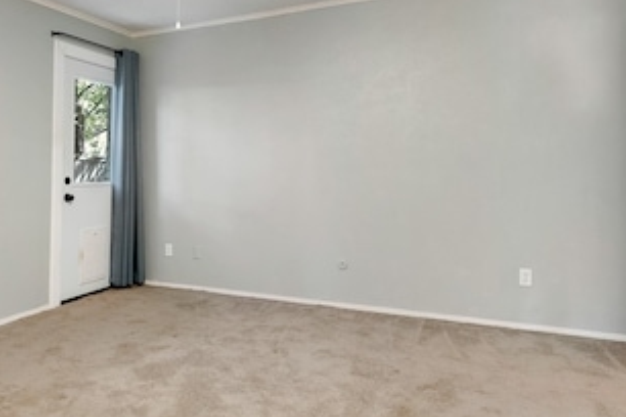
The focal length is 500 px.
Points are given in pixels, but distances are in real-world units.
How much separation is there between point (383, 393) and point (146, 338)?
1.51 m

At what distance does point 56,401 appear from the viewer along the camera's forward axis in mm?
2237

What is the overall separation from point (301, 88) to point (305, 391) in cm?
243

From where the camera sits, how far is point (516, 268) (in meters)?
3.82

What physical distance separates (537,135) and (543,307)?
115 cm

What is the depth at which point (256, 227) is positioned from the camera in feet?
14.1

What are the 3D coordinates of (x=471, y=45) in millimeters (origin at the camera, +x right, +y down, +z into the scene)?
(1057, -1170, 3761)

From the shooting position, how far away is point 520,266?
3.81m

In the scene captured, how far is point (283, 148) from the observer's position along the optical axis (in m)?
4.19

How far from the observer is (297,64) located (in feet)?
13.5

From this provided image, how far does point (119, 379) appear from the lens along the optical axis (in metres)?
2.55

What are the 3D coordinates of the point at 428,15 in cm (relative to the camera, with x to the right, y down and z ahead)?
(79, -143, 381)

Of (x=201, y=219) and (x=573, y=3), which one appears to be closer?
(x=573, y=3)

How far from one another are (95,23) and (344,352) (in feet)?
11.1

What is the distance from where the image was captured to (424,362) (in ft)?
10.2

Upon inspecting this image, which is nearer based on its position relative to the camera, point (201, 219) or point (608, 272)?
point (608, 272)

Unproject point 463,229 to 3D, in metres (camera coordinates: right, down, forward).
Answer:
(1.00, 0.13, 3.88)

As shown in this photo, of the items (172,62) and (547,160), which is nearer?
(547,160)

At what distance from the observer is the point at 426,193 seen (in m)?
3.92

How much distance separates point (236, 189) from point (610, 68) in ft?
8.96

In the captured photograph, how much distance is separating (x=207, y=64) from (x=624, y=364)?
3.56 meters
